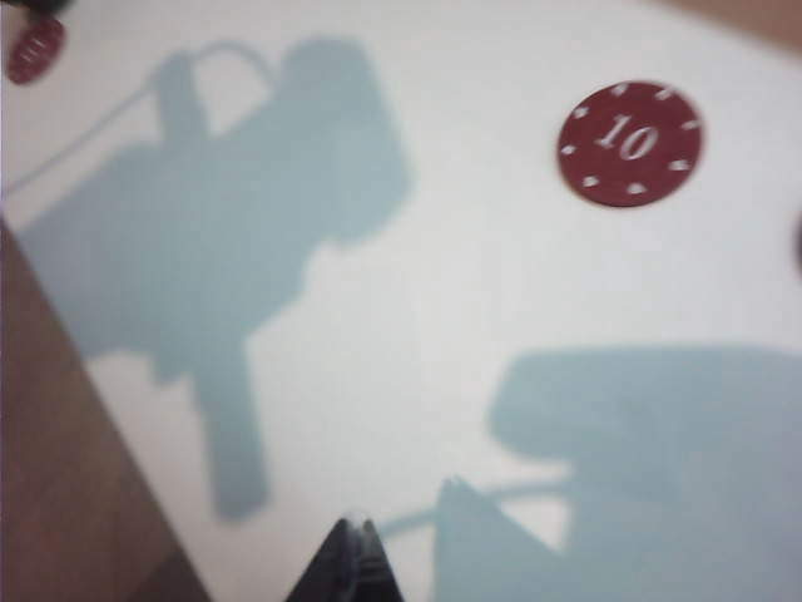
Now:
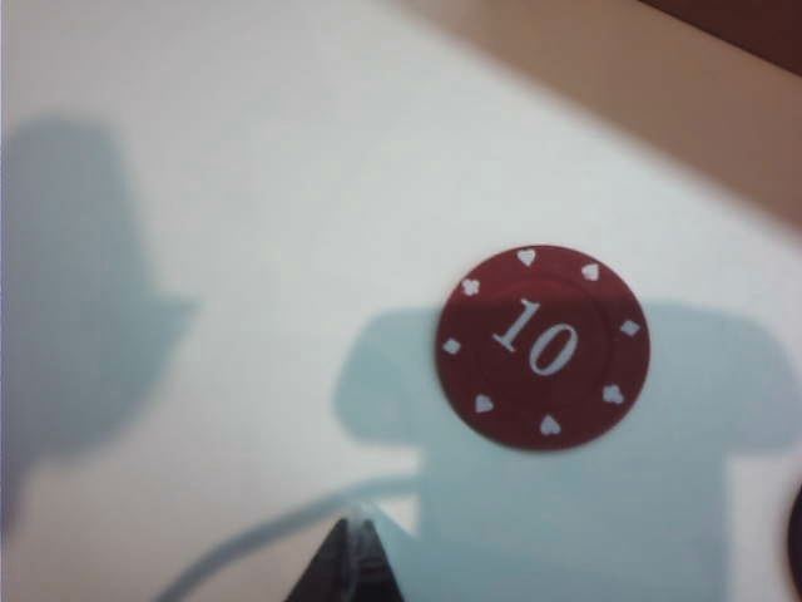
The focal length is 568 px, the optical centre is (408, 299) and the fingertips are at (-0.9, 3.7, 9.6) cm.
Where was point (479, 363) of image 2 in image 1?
[587, 157]
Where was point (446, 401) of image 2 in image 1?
[564, 184]
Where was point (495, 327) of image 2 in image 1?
[598, 135]
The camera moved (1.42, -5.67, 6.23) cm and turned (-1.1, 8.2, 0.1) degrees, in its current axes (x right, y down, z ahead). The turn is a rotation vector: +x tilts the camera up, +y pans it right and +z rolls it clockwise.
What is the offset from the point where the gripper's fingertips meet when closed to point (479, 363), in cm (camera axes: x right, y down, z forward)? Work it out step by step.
In image 1: (587, 157)
Lens distortion: small
With the camera's turn undone = (587, 157) rotated by (1.1, -8.2, -0.1) degrees = (501, 150)
Parallax in y = 150 - 363 = -213 px
Pixels from centre = 150 - 299 = -149 px
Depth = (focal length * move down - pixels from centre * move ahead) / parallax = (568 * (-5.67) - (-149) * 6.23) / (-213) = (-3220.56 - (-928.27)) / (-213) = -2292.29 / (-213) = 10.8 cm
Right of the camera = (x - centre x) * depth / focal length = (479 - 408) * 10.8 / 568 = 1.4 cm
Down from the camera = (y - centre y) * depth / focal length = (363 - 299) * 10.8 / 568 = 1.2 cm
From the fingertips = (right, down, depth) - fingertips = (1.4, 1.2, 10.8) - (-0.9, 3.7, 9.6) = (2.3, -2.5, 1.2) cm
Is that point where the fingertips would close? no
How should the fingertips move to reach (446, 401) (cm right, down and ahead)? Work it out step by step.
In image 1: (564, 184)
Lens distortion: small
With the camera's turn undone = (564, 184) rotated by (1.1, -8.2, -0.1) degrees = (480, 176)
Parallax in y = 176 - 401 = -225 px
Pixels from centre = 176 - 299 = -123 px
Depth = (focal length * move down - pixels from centre * move ahead) / parallax = (568 * (-5.67) - (-123) * 6.23) / (-225) = (-3220.56 - (-766.29)) / (-225) = -2454.27 / (-225) = 10.9 cm
Right of the camera = (x - centre x) * depth / focal length = (446 - 408) * 10.9 / 568 = 0.7 cm
Down from the camera = (y - centre y) * depth / focal length = (401 - 299) * 10.9 / 568 = 2.0 cm
From the fingertips = (right, down, depth) - fingertips = (0.7, 2.0, 10.9) - (-0.9, 3.7, 9.6) = (1.6, -1.7, 1.3) cm
Is that point where the fingertips would close? no
